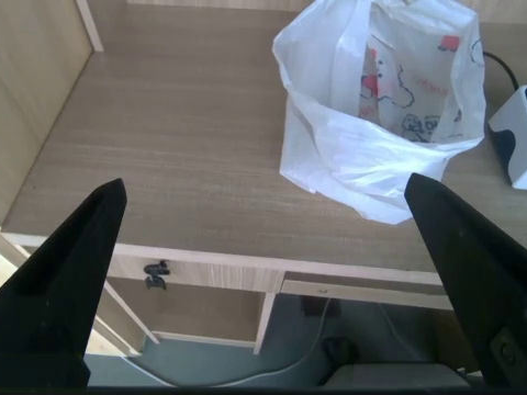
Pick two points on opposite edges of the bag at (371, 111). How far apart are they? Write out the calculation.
Physical size: about 20.2 cm
Edges: (287, 111), (483, 111)
Size in pixels = 483 - 287 = 196 px
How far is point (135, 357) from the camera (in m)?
0.973
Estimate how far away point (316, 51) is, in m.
0.485
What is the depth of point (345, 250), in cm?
37.5
